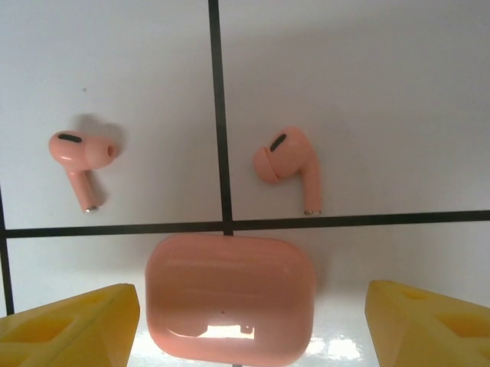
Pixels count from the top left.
- how far r the fingers from the coral-pink charging case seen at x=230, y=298
Answer in inches. Format: JSON
- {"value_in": 0.4}
